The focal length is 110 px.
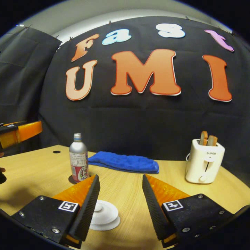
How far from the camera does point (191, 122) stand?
466mm

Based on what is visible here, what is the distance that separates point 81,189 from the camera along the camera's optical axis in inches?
3.75

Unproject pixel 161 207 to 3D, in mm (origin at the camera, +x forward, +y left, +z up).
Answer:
(63, -32, -77)

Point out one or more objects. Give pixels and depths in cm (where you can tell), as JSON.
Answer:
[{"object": "blue nubby towel", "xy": [123, 162], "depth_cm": 50.1}, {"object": "bottle", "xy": [79, 158], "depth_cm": 31.7}, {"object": "white toaster", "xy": [203, 161], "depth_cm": 27.4}, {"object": "white teacup lid", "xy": [105, 213]}]

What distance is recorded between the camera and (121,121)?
60.5 centimetres

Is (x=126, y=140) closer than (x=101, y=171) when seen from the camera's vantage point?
No

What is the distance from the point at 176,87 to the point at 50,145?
1.086 metres

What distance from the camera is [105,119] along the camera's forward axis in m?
0.636

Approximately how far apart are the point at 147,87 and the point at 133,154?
0.417m

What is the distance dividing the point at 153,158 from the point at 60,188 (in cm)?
49.2

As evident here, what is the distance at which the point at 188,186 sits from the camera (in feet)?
0.949

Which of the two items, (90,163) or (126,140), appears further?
(126,140)

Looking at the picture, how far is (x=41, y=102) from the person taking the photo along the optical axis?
2.712 feet

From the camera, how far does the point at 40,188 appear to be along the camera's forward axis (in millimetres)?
229

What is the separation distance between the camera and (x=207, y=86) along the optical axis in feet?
1.278

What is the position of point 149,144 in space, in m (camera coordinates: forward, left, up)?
(0.572, -0.133, -0.120)

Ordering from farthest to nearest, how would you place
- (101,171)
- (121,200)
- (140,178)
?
(101,171)
(140,178)
(121,200)

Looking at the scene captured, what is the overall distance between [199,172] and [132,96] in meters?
0.496
